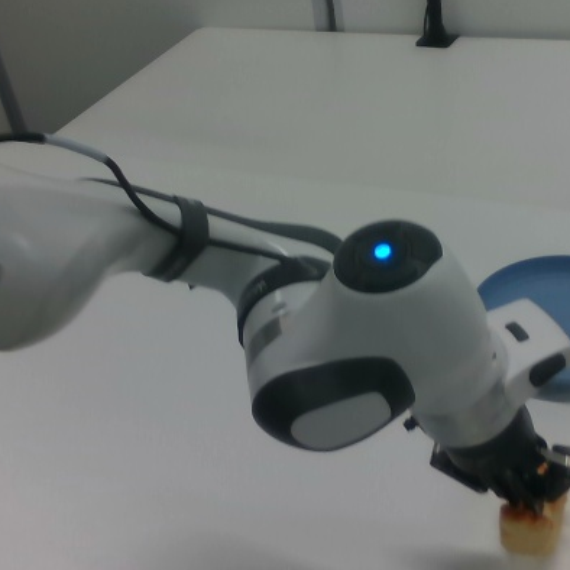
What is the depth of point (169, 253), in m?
0.631
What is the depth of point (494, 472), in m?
0.685
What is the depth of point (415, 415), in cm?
64.8
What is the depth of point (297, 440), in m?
0.600
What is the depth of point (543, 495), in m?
0.740
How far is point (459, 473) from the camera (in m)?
0.763
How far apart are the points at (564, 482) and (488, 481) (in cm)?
6.5
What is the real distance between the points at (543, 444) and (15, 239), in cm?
45.1
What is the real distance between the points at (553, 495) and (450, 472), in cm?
8.7
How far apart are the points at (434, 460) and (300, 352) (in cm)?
24.5
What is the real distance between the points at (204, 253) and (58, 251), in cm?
15.9
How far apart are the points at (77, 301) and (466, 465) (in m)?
0.341
